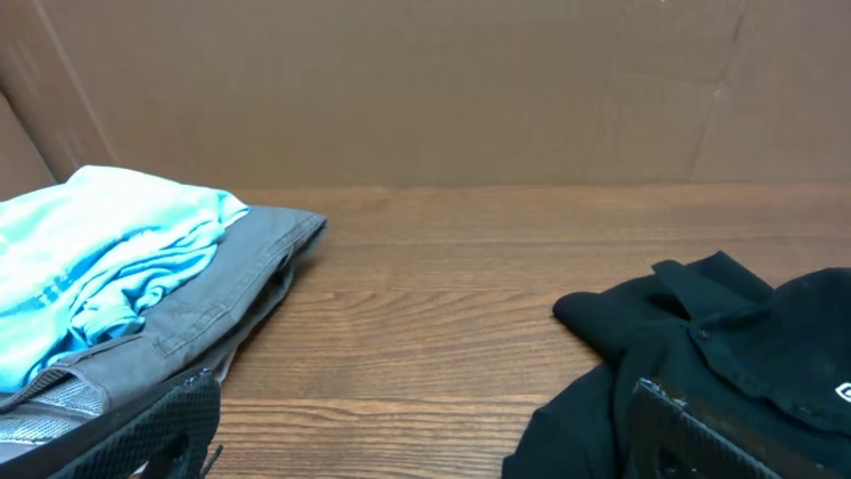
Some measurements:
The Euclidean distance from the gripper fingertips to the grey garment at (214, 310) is 9.6 inches.
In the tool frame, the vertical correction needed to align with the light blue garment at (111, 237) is 2.4 inches down.
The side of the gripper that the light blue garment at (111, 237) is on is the left.
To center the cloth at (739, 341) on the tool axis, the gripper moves 9.2 inches right and 5.3 inches down.
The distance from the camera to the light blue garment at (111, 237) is 12.1 inches.
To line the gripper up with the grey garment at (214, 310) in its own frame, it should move 5.7 inches left and 3.9 inches down.
